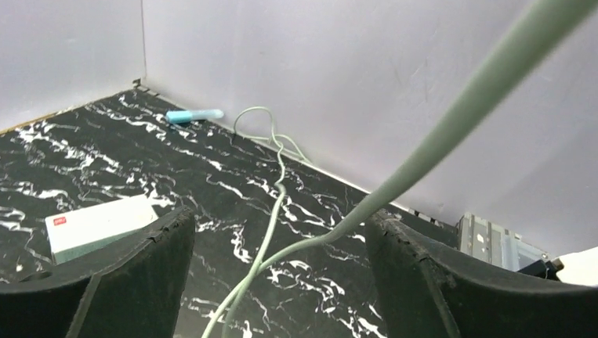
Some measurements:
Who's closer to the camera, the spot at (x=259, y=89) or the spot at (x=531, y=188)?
The spot at (x=531, y=188) is nearer the lens.
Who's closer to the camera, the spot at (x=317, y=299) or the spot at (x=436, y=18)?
The spot at (x=317, y=299) is nearer the lens.
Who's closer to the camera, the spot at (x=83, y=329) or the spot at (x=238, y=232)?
The spot at (x=83, y=329) is nearer the lens.
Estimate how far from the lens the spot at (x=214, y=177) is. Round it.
54 cm, roughly.
